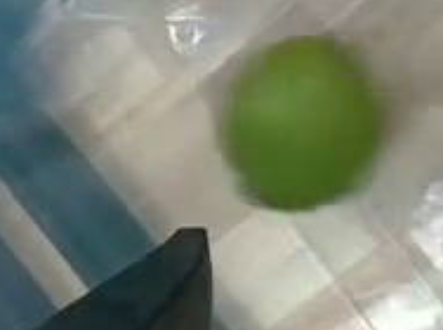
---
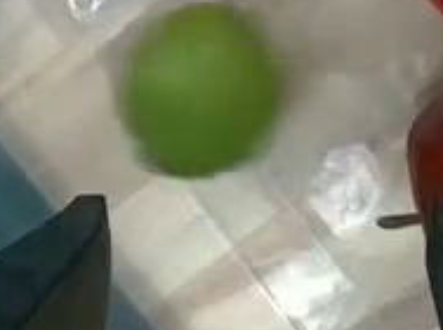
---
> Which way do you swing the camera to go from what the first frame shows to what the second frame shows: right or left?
right
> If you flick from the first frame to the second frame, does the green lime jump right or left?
left
